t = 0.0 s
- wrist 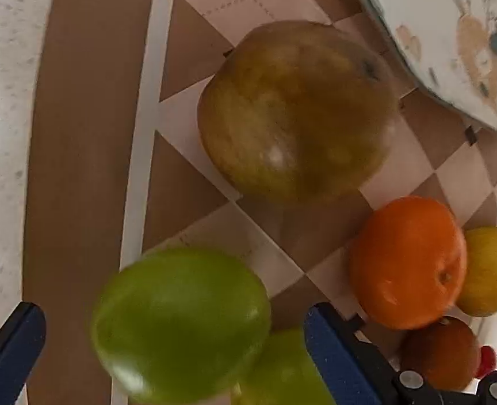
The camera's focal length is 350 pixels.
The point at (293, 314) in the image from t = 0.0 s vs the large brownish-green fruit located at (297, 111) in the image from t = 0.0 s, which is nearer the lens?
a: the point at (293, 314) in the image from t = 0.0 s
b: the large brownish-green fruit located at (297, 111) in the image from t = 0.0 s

b

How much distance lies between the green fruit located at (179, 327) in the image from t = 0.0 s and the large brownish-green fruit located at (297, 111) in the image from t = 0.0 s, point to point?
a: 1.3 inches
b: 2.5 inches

b

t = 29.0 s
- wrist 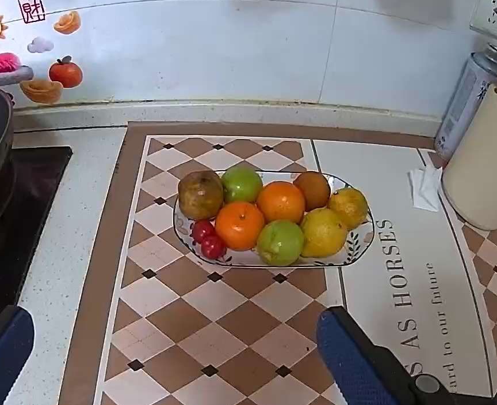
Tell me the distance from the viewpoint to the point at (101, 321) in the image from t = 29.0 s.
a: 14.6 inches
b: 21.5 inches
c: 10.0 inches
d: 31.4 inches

a

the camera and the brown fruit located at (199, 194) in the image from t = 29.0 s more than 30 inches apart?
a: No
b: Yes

a

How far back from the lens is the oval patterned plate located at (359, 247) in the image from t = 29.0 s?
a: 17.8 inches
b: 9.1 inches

a

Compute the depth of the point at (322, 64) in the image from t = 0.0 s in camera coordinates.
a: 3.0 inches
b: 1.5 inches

a

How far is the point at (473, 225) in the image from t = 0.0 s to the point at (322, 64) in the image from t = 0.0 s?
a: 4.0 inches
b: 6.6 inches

b

